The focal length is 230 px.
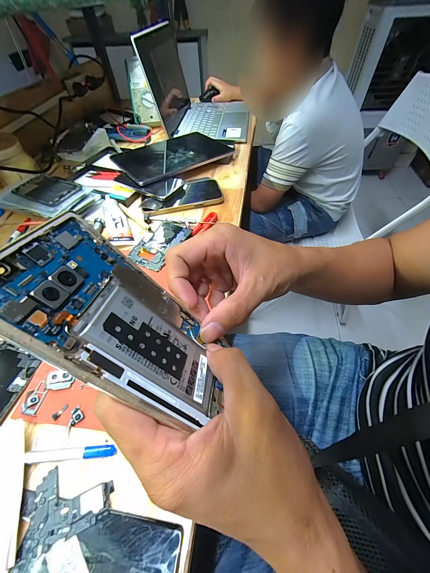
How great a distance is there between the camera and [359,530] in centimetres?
21.4

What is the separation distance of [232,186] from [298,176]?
9.48 inches

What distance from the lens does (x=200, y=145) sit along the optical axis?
573 mm

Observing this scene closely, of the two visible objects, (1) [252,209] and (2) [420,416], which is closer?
(2) [420,416]

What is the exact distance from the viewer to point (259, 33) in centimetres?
64.4

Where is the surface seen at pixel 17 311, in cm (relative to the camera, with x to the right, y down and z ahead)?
(-7.6, 1.0, 8.7)

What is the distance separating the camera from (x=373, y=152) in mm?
1602

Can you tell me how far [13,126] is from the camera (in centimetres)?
55.0

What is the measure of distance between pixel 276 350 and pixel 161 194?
0.36 m

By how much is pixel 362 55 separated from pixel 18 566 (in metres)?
2.04

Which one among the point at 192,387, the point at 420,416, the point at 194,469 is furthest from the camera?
the point at 420,416

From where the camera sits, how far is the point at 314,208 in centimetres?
72.5

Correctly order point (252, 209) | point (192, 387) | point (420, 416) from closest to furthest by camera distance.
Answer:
point (192, 387)
point (420, 416)
point (252, 209)

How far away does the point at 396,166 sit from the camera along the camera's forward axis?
1.83 metres

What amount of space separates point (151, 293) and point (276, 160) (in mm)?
595

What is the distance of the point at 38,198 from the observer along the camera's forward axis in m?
0.42

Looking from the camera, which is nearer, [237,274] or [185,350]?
[185,350]

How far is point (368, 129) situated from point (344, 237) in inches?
39.87

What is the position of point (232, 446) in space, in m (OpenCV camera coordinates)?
(0.008, 0.077, 0.110)

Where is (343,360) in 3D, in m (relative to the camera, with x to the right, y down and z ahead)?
(0.217, 0.125, 0.385)

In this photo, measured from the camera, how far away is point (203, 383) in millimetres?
143

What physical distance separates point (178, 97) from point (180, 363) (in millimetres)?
1069

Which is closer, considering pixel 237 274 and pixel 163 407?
pixel 163 407
